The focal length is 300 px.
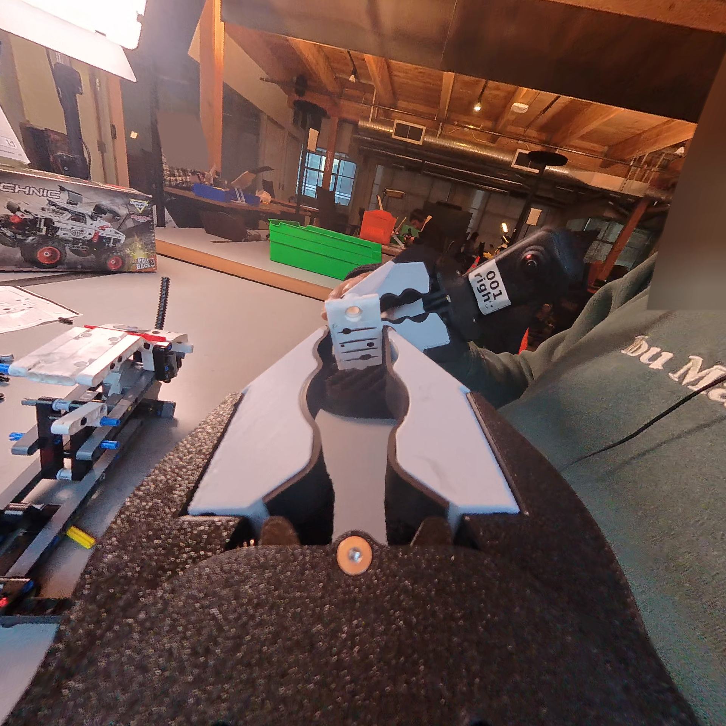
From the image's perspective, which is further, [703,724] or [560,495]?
[703,724]

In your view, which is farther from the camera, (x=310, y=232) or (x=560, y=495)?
(x=310, y=232)

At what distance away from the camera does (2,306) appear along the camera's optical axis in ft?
1.21

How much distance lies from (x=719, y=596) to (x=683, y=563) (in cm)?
1.2

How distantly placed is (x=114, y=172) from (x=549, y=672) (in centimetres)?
570.3

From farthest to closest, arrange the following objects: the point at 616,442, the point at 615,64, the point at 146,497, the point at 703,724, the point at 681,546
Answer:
the point at 615,64, the point at 616,442, the point at 681,546, the point at 703,724, the point at 146,497

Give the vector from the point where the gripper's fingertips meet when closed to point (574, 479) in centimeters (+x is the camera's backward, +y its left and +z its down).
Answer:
(-1.7, -11.8, 7.9)

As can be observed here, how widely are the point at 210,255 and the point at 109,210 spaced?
21.5 centimetres

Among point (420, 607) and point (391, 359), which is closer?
point (420, 607)

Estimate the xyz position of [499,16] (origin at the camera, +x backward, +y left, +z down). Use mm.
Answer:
(-2981, -1334, -3387)

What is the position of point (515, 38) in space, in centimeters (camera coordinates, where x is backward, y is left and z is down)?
(-306.7, -153.6, -327.3)

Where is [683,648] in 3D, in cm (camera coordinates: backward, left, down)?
(-10.2, -10.7, 9.6)

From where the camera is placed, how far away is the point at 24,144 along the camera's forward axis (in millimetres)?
1453

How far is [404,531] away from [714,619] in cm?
14.7

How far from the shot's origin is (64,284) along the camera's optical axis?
0.48 metres

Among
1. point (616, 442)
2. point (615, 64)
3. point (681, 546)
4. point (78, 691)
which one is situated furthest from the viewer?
point (615, 64)

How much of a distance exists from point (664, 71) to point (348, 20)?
3207 mm

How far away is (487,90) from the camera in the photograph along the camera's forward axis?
4915mm

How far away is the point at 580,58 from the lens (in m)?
3.04

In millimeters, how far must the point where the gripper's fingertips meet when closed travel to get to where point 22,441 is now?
210

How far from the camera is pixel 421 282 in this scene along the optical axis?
0.22 meters

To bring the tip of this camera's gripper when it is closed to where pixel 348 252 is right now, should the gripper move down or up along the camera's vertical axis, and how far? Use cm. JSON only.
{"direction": "up", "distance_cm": 26.9}

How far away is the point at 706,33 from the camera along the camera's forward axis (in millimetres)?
2649

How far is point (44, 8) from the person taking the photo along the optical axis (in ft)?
1.62

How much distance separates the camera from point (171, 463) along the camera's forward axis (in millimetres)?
72

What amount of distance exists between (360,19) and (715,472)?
4.93 meters

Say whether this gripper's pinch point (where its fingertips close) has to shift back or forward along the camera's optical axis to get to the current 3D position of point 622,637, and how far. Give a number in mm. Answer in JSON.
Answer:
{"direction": "back", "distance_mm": 106}
